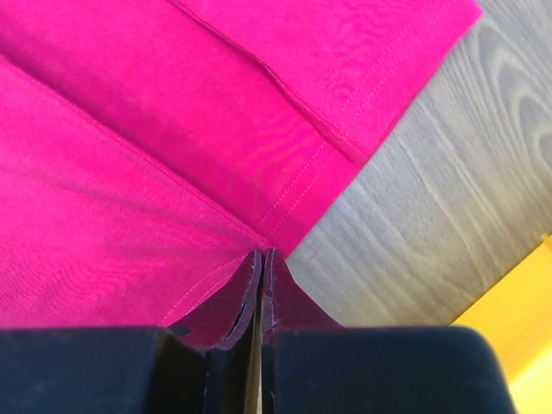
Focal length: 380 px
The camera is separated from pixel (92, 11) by 15.4 centimeters.
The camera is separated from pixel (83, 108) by 16.1 centimeters.
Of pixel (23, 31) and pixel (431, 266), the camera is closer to pixel (23, 31).
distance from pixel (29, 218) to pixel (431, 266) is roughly 19.7 centimeters
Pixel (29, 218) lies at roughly 16.8 centimeters from the camera.
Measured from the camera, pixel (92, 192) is 16.5 centimeters away.
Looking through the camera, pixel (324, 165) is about 17.7 centimeters away.
